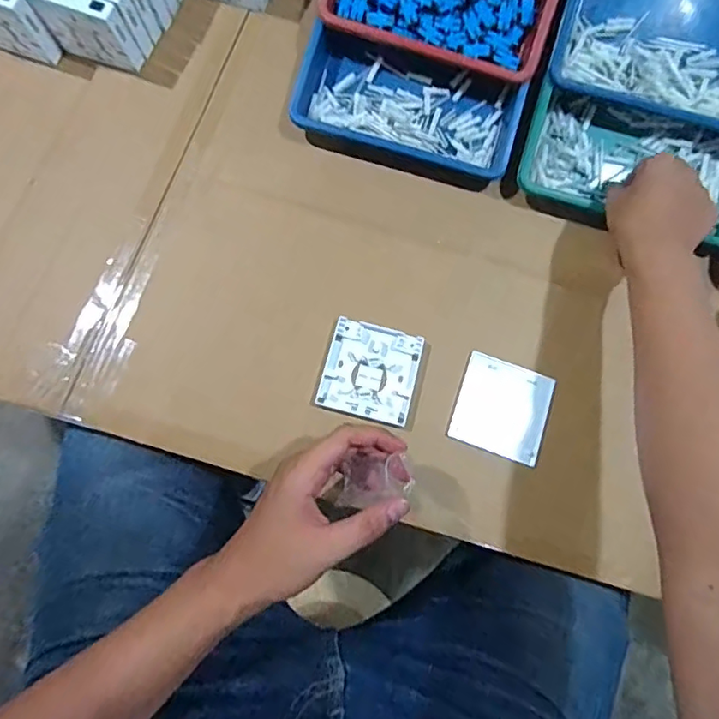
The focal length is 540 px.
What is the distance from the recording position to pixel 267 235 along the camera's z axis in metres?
0.583

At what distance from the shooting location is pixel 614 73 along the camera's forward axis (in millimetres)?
515

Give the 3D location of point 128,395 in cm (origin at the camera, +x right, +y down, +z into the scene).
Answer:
(-22.0, 2.8, 55.1)

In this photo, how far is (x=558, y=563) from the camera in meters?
0.512

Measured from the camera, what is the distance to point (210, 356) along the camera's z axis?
571 mm

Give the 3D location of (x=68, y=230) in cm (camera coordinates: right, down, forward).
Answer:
(-29.7, -13.7, 56.3)

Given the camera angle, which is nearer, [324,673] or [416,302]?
[324,673]

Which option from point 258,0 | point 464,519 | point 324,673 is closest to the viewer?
point 324,673

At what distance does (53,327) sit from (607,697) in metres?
0.613

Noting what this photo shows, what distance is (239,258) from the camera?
581 mm

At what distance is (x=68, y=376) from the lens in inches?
21.07

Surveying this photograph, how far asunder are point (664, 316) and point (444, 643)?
32.6 centimetres

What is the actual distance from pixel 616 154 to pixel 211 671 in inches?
23.89

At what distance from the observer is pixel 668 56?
0.511 m

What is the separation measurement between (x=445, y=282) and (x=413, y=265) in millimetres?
40

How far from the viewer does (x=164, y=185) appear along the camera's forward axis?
565 mm

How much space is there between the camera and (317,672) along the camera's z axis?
468mm

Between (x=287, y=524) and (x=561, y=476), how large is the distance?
0.268 meters

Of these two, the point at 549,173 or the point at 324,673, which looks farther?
the point at 549,173

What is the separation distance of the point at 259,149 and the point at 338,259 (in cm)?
15.0

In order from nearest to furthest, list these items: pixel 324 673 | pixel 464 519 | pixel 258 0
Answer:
pixel 324 673, pixel 464 519, pixel 258 0

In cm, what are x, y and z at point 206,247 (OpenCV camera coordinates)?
(-16.1, -12.4, 57.2)
